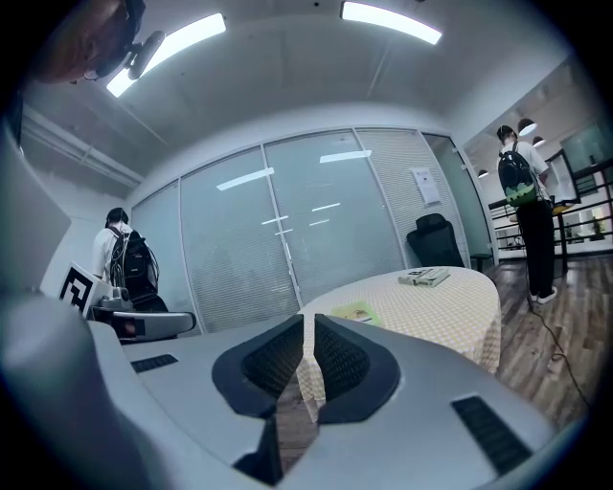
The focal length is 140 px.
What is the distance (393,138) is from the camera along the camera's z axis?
1449mm

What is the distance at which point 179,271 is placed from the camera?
1.239 metres

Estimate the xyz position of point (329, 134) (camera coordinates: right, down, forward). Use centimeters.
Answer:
(24.6, -128.0, 142.9)

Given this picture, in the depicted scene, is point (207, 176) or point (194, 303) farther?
point (207, 176)

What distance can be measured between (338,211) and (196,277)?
61.15 inches

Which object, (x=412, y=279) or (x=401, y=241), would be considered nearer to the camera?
(x=412, y=279)

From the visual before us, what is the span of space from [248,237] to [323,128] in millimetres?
1468

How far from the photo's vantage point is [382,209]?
4.427ft

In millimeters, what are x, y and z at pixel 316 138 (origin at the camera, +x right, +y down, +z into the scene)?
(100, -1206, 1418)

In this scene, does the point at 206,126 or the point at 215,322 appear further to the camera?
the point at 206,126

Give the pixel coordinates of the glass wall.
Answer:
(421, 189)

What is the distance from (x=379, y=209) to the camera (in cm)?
134.9

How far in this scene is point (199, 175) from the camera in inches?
52.97

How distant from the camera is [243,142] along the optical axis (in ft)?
4.547

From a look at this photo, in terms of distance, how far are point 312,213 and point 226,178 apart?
100.0 centimetres

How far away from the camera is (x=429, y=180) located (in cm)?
138.3

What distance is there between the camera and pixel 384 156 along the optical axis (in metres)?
1.411

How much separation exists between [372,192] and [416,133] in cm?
140.5
